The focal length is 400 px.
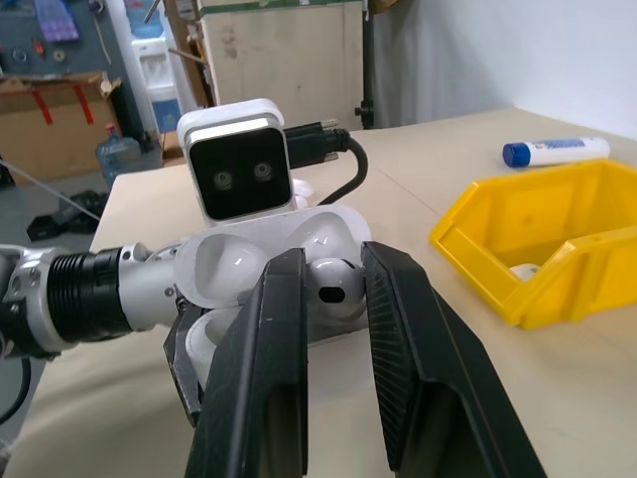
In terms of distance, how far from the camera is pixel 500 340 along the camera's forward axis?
0.910 feet

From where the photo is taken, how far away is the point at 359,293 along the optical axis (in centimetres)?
9.9

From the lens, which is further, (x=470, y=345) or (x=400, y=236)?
(x=400, y=236)

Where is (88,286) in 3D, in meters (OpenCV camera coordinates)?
(-0.125, 0.026, 0.211)

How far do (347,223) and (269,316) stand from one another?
7.4 cm

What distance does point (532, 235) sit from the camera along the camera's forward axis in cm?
35.2

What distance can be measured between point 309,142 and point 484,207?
0.667 ft

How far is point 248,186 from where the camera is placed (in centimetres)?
15.9

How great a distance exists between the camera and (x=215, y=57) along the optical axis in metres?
1.014

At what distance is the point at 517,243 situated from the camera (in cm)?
35.1

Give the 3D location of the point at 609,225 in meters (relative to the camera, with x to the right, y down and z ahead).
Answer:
(0.272, -0.013, 0.370)

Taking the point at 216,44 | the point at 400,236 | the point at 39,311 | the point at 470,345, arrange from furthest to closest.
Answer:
the point at 216,44
the point at 400,236
the point at 39,311
the point at 470,345

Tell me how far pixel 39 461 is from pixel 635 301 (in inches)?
16.28

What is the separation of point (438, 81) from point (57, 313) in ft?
3.681

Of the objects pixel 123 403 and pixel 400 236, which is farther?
pixel 400 236

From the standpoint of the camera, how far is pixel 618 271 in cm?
25.9

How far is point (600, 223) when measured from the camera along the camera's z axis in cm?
36.7

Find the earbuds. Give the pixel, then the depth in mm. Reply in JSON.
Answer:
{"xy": [334, 284], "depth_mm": 98}
